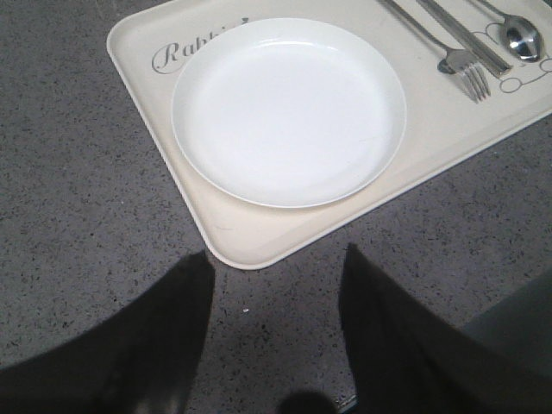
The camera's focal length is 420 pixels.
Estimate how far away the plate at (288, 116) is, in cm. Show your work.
Actual size ≈ 18.4 cm
Edge pixels: (172, 112), (405, 112)
Apparent size = 405 - 172 = 233 px
Depth = focal length × actual size / apparent size = 420 × 18.4 / 233 = 33.2 cm
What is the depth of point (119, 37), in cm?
38.6
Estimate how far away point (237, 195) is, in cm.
30.9
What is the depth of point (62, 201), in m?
0.318
